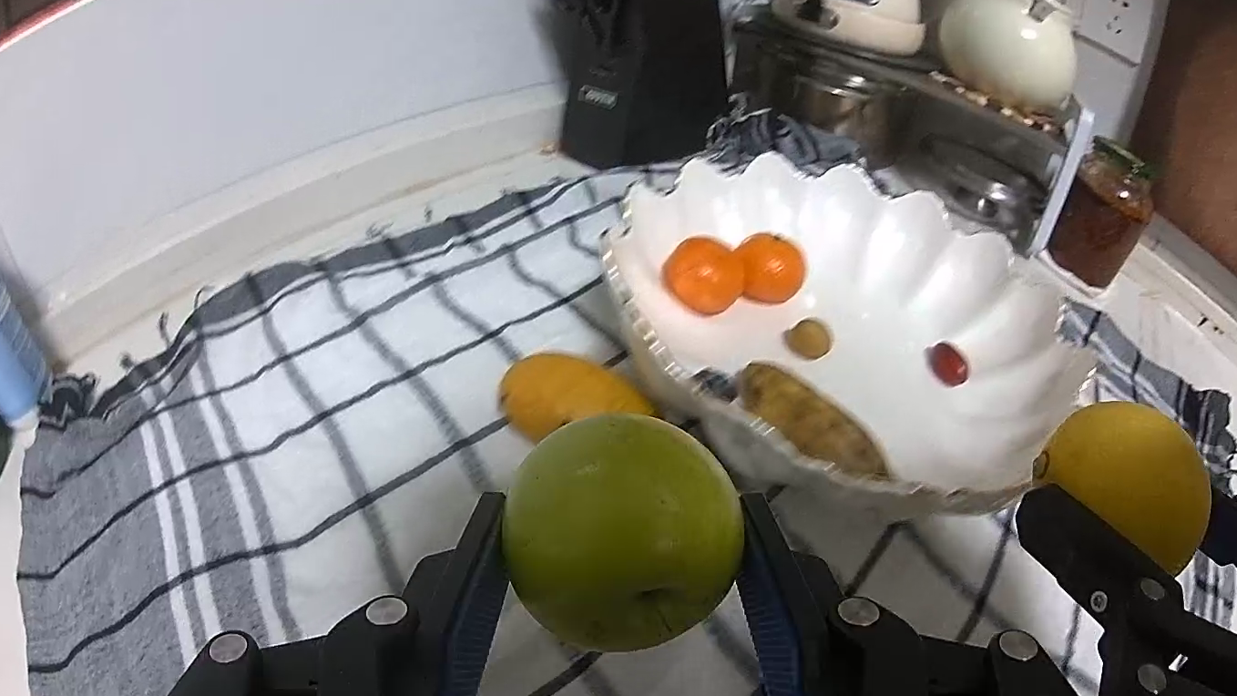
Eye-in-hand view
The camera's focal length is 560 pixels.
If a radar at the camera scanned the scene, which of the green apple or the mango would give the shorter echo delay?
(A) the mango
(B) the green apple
B
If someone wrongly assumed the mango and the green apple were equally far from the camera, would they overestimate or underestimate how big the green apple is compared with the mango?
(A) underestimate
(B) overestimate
B
